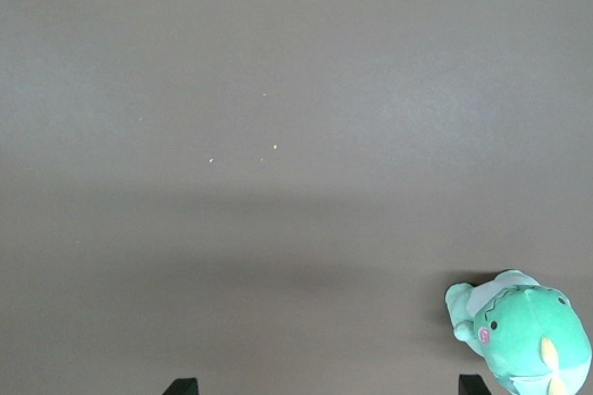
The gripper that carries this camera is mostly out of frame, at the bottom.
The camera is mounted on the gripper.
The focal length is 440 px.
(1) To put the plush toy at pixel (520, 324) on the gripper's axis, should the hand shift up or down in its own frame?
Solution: down
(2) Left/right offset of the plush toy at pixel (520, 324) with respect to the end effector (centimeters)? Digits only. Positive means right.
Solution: 15.9
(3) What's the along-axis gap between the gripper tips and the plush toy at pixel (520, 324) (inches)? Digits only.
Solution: 8.8
